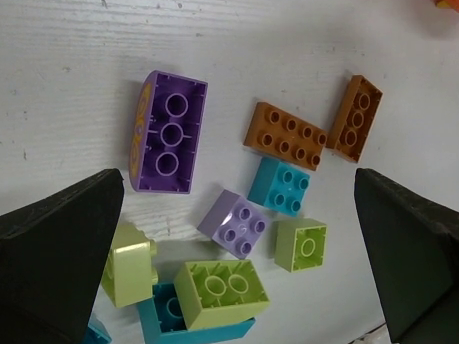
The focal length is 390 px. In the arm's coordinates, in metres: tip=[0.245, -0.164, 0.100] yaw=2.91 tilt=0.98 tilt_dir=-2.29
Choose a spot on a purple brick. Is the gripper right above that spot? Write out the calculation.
Purple brick: pixel (166, 129)
Spot straight below the gripper: (163, 158)
Error right in the picture ≈ 0.005 m
Error up in the picture ≈ 0.015 m
Picture right, in the arm's axes = (cos(yaw), sin(yaw)) = (cos(2.91), sin(2.91)) = (-0.973, 0.230)
Picture up, in the arm's axes = (-sin(yaw), cos(yaw)) = (-0.230, -0.973)
Move = error right * picture right + error up * picture up = 0.005 * (-0.973, 0.230) + 0.015 * (-0.230, -0.973) = (-0.008, -0.013) m
Target = tip + move = (0.245, -0.164) + (-0.008, -0.013) = (0.237, -0.177) m
Length of the move = sqrt((-0.008)^2 + (-0.013)^2) = 0.015 m
Lined up (within 0.02 m)? 0.015 < 0.02, so yes
